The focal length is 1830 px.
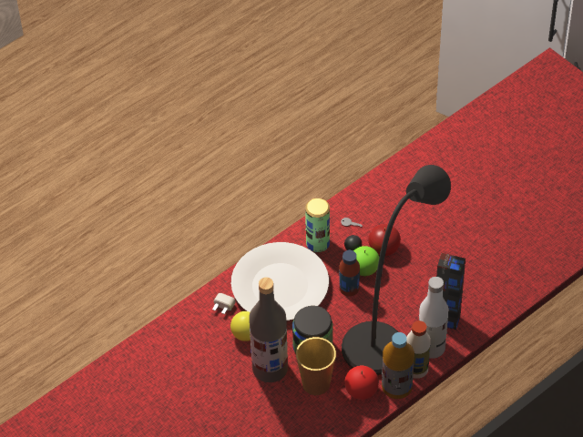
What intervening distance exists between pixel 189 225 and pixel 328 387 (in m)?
1.331

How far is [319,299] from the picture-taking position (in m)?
3.964

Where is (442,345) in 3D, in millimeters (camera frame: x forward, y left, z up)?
(3861, -318, -268)

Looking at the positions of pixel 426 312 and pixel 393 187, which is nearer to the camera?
pixel 426 312

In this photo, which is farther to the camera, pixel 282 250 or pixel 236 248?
pixel 236 248

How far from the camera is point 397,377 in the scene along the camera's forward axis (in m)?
3.759

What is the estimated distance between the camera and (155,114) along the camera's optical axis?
5.328 metres

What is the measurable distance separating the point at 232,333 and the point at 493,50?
4.814ft

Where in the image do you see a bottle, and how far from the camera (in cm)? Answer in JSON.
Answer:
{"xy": [397, 367], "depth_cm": 373.0}

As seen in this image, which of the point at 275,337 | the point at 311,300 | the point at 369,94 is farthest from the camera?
the point at 369,94

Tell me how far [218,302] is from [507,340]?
1124 millimetres

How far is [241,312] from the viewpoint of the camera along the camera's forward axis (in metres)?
3.897

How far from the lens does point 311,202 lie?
13.070 ft

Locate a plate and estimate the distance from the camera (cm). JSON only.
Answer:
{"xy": [288, 274], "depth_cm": 402.5}

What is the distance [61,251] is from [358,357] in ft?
4.597

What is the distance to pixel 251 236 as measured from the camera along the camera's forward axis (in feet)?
16.536

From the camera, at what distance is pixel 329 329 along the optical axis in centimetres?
382.2

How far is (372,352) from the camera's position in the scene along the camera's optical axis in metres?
3.875

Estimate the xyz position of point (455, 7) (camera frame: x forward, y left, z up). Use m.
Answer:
(4.954, -0.443, 0.572)
